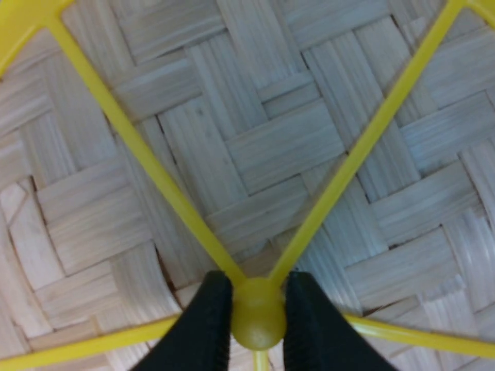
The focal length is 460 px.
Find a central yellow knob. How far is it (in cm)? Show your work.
Location: (259, 312)
Edges: (258, 277), (258, 350)
Apparent size = 350 - 277 = 73 px
True size ≈ 1.8 cm
Distance = focal length · true size / apparent size = 460 · 1.8 / 73 = 11.3 cm
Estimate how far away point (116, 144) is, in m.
0.13
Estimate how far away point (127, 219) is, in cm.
12.7
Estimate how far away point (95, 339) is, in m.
0.13
